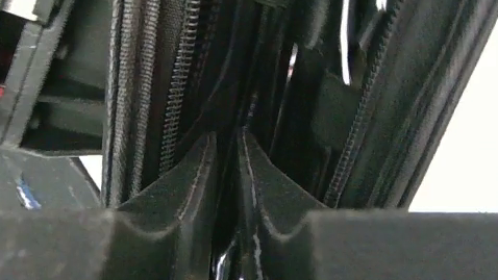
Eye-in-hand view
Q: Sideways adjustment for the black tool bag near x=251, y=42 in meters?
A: 0.010 m to the right.
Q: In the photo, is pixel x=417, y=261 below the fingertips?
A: Yes.
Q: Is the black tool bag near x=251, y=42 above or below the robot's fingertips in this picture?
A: Above.
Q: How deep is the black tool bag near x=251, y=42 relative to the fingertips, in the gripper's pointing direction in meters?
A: 0.032 m.
